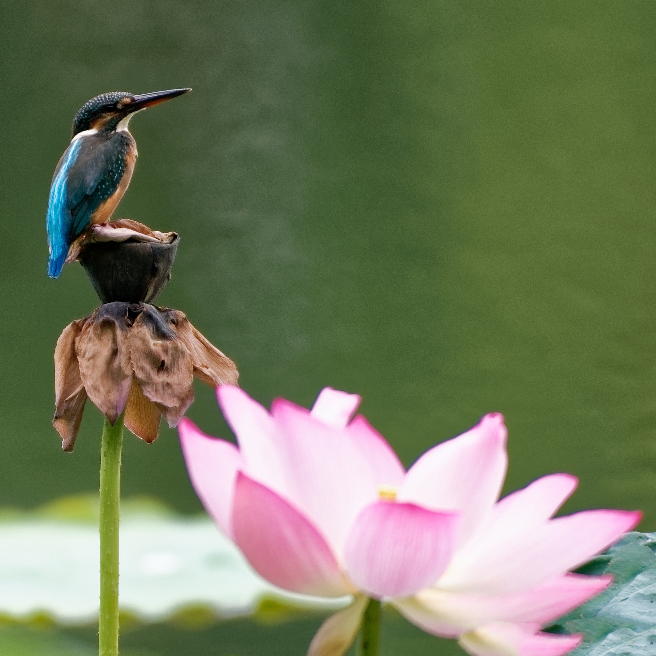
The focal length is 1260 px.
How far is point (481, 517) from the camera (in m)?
0.598
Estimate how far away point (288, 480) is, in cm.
59.4
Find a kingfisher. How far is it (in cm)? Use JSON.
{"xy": [94, 168], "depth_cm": 86.8}
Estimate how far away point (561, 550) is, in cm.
57.0
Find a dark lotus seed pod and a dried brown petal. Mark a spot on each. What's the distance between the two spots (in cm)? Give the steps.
Dark lotus seed pod: pixel (128, 261), depth ~ 86.1 cm
Dried brown petal: pixel (68, 387), depth ~ 83.5 cm
Difference in the image plane ~ 9.3 cm
Depth difference = 86.1 - 83.5 = 2.6 cm
Straight-line distance = sqrt(difference in the image plane**2 + depth difference**2) = sqrt(9.3**2 + 2.6**2) = 9.7 cm
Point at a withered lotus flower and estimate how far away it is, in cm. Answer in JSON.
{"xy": [130, 337], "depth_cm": 82.1}
